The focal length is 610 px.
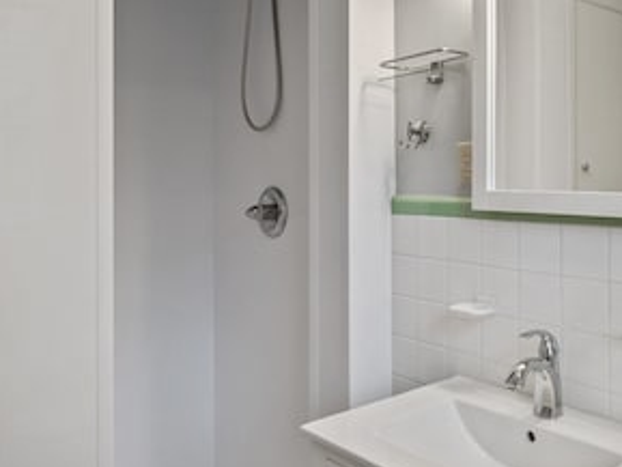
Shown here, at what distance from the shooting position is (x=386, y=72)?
1729mm

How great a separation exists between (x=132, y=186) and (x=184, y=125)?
1.01 feet

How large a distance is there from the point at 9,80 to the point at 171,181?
50.3 inches

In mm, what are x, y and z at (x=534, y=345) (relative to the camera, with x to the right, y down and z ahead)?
(533, 262, 1419)

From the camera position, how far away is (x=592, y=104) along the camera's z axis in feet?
4.00

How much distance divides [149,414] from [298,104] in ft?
4.38

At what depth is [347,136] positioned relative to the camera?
5.57 ft

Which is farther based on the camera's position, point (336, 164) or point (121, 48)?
point (121, 48)

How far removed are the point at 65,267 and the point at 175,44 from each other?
54.4 inches

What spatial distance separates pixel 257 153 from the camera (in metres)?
2.27

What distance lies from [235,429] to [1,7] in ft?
5.91

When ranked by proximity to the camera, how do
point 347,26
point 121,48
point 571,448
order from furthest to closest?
point 121,48
point 347,26
point 571,448

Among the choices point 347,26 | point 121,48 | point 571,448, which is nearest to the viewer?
point 571,448

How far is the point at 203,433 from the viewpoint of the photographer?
2.64 meters

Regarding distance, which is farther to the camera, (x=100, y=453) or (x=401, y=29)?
(x=401, y=29)

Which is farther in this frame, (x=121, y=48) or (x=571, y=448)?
(x=121, y=48)

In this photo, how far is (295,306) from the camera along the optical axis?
2.08m

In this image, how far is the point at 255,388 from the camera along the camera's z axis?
2371 mm

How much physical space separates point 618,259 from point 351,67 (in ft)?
2.86

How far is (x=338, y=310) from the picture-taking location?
178 centimetres

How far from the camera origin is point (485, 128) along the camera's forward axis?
144 cm

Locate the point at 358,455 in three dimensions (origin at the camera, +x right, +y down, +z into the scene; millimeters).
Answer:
(98, 417, 1206)

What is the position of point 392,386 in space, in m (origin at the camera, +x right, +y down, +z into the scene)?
(0.25, 0.44, 1.83)
